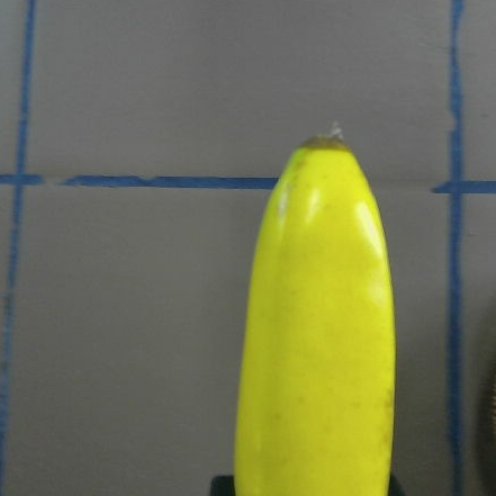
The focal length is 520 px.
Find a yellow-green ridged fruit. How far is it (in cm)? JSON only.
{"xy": [315, 416], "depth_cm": 11.8}
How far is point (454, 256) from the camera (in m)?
0.41
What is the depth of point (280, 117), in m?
0.45
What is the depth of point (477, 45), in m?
0.42
